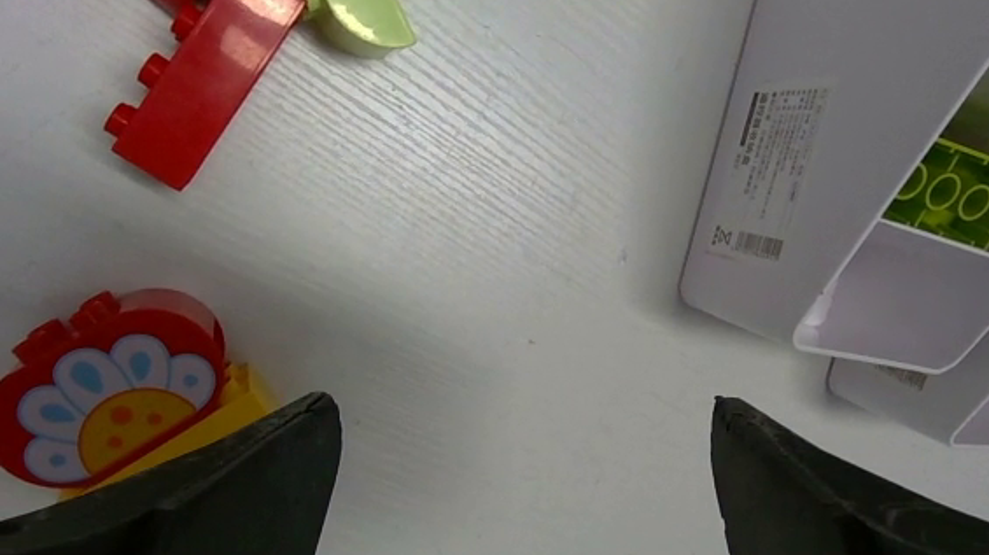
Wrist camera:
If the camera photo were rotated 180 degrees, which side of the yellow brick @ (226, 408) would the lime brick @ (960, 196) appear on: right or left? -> Left.
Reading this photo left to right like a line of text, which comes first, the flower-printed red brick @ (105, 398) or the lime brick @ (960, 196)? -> The flower-printed red brick.
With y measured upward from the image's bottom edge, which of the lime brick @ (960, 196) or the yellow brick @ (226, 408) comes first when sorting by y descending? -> The lime brick.
